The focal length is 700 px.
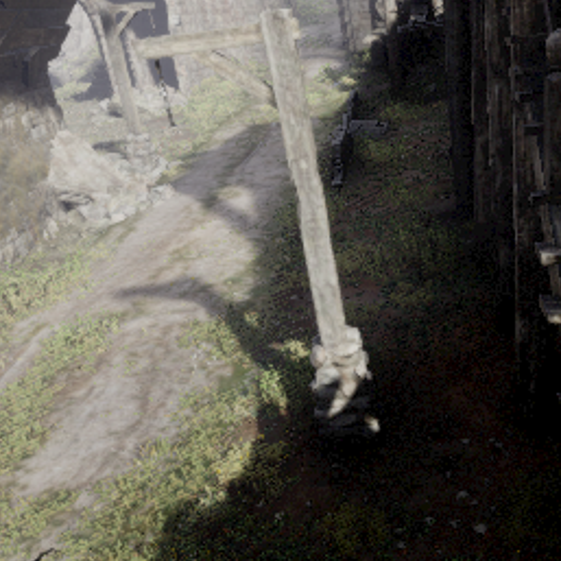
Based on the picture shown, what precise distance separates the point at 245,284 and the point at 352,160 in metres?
7.38

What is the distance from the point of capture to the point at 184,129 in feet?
87.7

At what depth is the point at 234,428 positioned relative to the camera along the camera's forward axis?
30.1 feet

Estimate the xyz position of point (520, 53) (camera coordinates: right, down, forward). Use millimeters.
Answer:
(2234, -2114, 6138)

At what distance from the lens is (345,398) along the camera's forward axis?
803 cm

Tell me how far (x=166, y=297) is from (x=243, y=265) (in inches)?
63.2

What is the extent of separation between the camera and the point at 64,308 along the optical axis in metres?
13.6

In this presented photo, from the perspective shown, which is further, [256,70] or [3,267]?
[256,70]

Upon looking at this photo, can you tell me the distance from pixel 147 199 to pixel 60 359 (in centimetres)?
794

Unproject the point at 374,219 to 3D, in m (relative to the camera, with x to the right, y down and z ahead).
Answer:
(2.10, -1.32, 14.96)

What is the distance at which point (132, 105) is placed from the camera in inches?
830

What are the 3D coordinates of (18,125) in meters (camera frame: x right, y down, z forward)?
(-5.82, -3.62, 17.85)

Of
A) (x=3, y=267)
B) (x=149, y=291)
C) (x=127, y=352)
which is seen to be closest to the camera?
(x=127, y=352)

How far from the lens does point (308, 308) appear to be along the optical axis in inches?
451

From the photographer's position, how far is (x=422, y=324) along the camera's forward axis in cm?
1049

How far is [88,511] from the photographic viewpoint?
7.98 m

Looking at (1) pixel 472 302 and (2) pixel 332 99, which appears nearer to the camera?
(1) pixel 472 302

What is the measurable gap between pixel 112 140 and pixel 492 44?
20.6m

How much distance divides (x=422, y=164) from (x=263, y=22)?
1203 centimetres

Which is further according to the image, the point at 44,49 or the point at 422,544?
the point at 44,49

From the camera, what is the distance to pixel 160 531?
7648 mm

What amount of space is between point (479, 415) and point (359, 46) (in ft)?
101

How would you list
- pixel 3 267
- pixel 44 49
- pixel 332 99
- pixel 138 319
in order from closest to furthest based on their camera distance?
pixel 138 319
pixel 3 267
pixel 44 49
pixel 332 99
